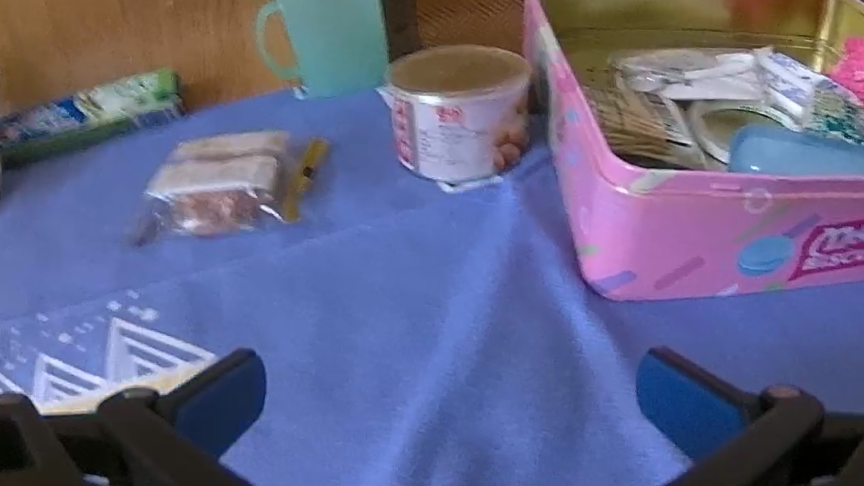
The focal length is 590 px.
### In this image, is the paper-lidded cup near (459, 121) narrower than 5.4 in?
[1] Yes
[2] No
1

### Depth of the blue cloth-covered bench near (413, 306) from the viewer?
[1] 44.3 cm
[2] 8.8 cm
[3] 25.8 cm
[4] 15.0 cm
3

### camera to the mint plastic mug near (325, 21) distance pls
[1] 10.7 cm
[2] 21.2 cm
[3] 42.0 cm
3

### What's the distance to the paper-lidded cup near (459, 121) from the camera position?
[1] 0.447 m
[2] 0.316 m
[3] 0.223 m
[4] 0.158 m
2

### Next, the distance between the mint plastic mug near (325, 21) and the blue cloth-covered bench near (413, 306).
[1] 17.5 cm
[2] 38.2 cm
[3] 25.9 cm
3

